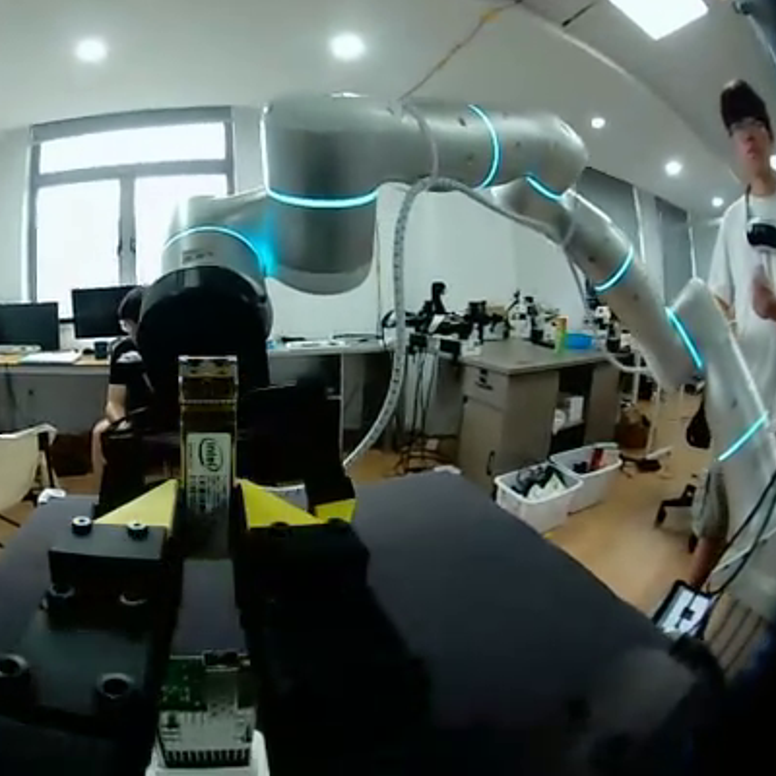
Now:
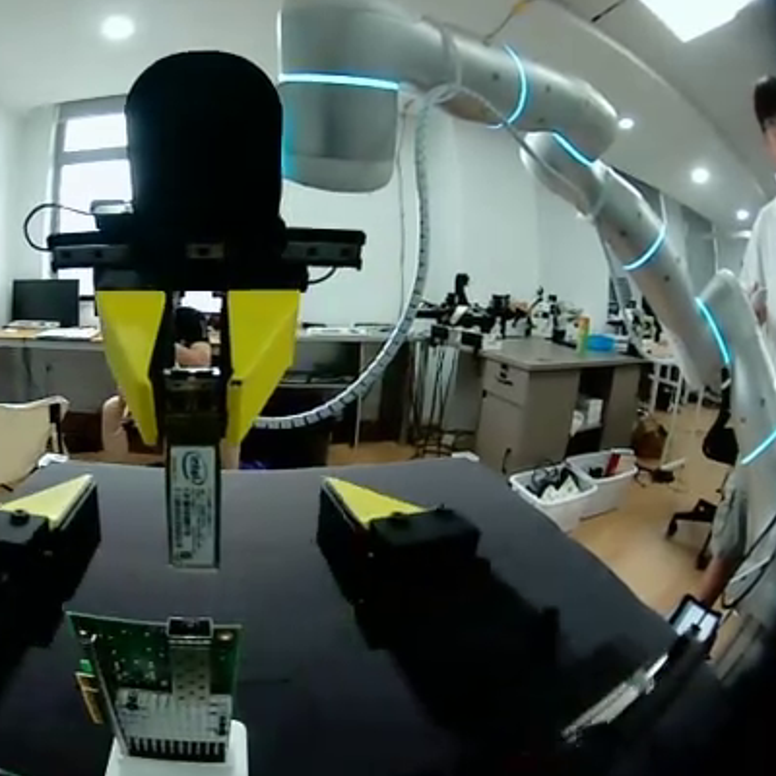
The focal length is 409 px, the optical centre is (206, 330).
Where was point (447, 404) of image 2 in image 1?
[428, 410]
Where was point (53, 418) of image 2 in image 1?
[41, 445]
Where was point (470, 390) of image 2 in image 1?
[451, 396]
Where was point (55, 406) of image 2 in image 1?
[43, 434]
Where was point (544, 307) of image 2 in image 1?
[521, 309]
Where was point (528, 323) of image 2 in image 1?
[506, 325]
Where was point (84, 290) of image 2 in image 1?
[63, 313]
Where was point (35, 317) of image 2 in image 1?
[16, 341]
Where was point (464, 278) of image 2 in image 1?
[440, 286]
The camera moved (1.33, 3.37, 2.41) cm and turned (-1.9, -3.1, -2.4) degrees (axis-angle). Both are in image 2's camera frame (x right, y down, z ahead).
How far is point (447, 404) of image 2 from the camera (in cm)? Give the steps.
Same point in image 1: (428, 410)
Lens distortion: too large to triangulate
Depth by eye ≈ 213.4 cm
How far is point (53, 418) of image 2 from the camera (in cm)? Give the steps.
Same point in image 1: (41, 445)
Lens distortion: too large to triangulate
Depth by eye ≈ 132.1 cm
